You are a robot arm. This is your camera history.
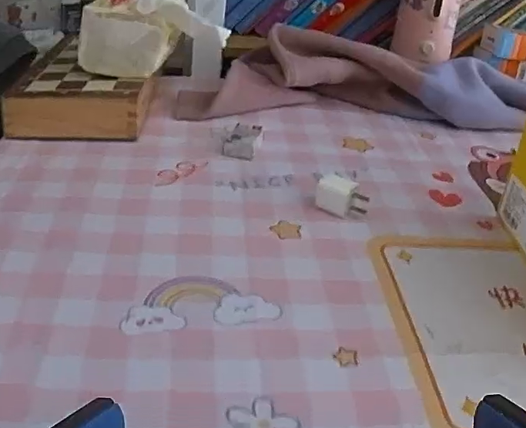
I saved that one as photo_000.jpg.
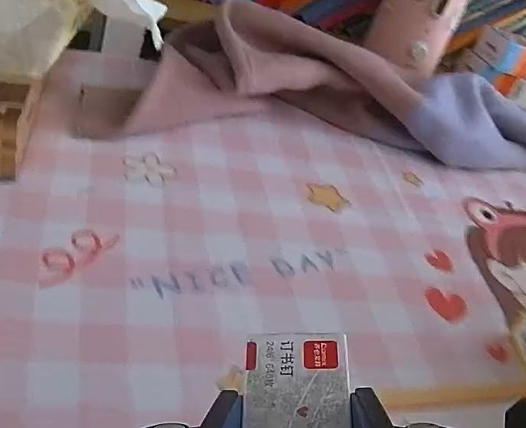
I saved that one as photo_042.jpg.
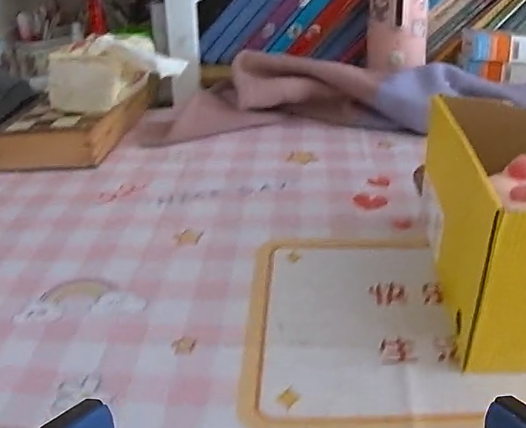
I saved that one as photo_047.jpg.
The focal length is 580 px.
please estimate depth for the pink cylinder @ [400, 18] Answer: Its depth is about 0.726 m.
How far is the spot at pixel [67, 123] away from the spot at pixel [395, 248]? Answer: Somewhere around 0.404 m.
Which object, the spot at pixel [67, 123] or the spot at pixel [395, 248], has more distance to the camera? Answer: Probably the spot at pixel [67, 123].
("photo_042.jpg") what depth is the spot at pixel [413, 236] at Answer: Around 0.444 m.
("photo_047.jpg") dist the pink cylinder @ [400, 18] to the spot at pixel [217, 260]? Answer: Just about 0.455 m.
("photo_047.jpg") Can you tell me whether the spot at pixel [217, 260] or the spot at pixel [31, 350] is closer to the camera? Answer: The spot at pixel [31, 350] is in front.
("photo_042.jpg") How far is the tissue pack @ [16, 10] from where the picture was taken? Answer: Maybe 0.332 m.
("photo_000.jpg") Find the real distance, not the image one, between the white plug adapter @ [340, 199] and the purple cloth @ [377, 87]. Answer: Around 0.284 m, point to point.
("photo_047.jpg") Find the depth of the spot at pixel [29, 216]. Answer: Maybe 0.548 m.
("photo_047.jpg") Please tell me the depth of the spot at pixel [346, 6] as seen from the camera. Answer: It's roughly 0.808 m from the lens.
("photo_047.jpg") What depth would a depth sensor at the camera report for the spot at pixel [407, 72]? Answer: The camera is 0.701 m from the spot at pixel [407, 72].
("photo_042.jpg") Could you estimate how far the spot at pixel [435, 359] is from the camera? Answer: About 0.347 m from the camera.
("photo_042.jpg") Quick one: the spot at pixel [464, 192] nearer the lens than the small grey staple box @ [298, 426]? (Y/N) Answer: N
